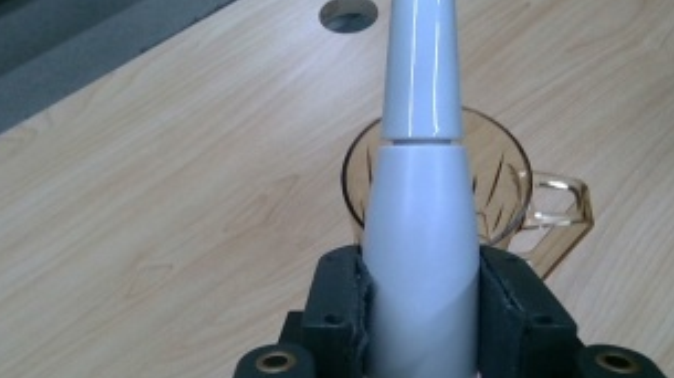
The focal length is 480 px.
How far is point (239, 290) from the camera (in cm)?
28.8
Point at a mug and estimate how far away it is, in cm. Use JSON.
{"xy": [491, 147], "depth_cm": 21.6}
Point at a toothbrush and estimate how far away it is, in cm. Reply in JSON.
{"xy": [418, 239], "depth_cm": 8.8}
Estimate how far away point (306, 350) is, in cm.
7.3
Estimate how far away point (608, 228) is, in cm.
29.1
